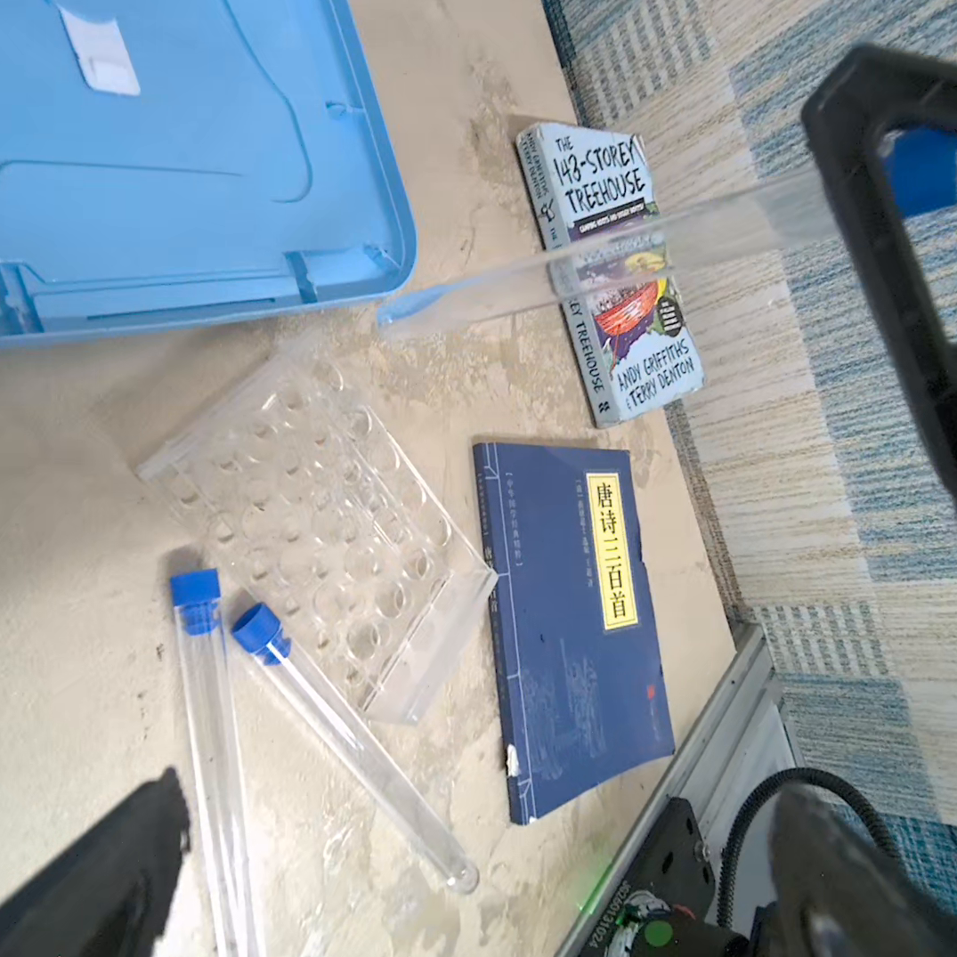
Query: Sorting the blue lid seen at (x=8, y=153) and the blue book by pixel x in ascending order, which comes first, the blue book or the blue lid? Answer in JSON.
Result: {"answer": "the blue lid"}
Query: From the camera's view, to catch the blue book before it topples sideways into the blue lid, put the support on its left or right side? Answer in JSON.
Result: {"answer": "left"}
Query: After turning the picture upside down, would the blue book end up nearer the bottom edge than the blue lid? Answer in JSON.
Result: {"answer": "no"}
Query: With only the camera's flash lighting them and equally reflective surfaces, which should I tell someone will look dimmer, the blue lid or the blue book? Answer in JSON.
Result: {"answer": "the blue book"}
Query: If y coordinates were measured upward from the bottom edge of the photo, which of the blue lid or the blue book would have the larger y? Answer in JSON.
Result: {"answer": "the blue lid"}
